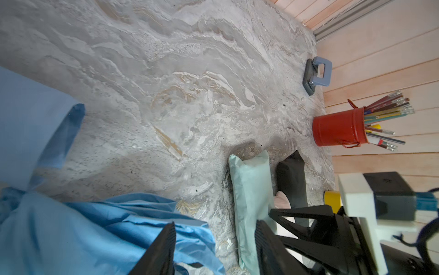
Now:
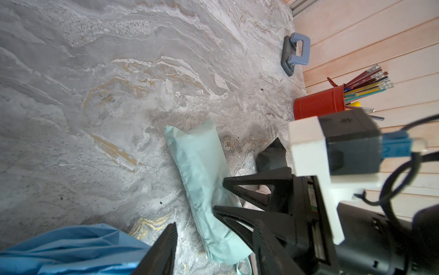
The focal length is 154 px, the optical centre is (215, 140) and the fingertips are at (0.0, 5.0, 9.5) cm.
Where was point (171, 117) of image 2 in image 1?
[210, 120]
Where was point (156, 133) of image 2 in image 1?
[198, 132]
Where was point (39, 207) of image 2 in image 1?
[117, 176]
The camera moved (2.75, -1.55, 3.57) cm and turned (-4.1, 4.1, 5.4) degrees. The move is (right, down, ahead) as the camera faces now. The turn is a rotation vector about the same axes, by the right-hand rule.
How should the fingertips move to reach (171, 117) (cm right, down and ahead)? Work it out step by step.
Match in image 1: (210, 120)
Lens distortion: small
Corrected for the turn = (210, 120) rotated by (4.1, -4.1, -5.4) degrees = (196, 110)
Disparity in x = 196 − 171 = 25 px
Pixels from centre = 196 − 215 = -19 px
Depth = (focal length × move right − pixels from centre × move ahead) / disparity = (154 × 2.75 − (-19) × 3.57) / 25 = (423.5 − (-67.83)) / 25 = 491.33 / 25 = 19.7 cm
Right of the camera = (x − centre x) × depth / focal length = (171 − 215) × 19.7 / 154 = -5.6 cm
Down from the camera = (y − centre y) × depth / focal length = (117 − 140) × 19.7 / 154 = -2.9 cm
From the fingertips = (right, down, depth) − fingertips = (-5.6, -2.9, 19.7) − (0.0, 5.0, 9.5) = (-5.6, -7.9, 10.2) cm
If I closed now, would that point be between the fingertips? no
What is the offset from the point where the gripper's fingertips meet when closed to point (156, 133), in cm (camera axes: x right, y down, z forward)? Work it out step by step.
Match in image 1: (198, 132)
Lens distortion: small
Corrected for the turn = (198, 132) rotated by (4.1, -4.1, -5.4) degrees = (185, 123)
Disparity in x = 185 − 156 = 29 px
Pixels from centre = 185 − 215 = -30 px
Depth = (focal length × move right − pixels from centre × move ahead) / disparity = (154 × 2.75 − (-30) × 3.57) / 29 = (423.5 − (-107.1)) / 29 = 530.6 / 29 = 18.3 cm
Right of the camera = (x − centre x) × depth / focal length = (156 − 215) × 18.3 / 154 = -7.0 cm
Down from the camera = (y − centre y) × depth / focal length = (133 − 140) × 18.3 / 154 = -0.8 cm
From the fingertips = (right, down, depth) − fingertips = (-7.0, -0.8, 18.3) − (0.0, 5.0, 9.5) = (-7.0, -5.8, 8.8) cm
If I closed now, would that point be between the fingertips? no
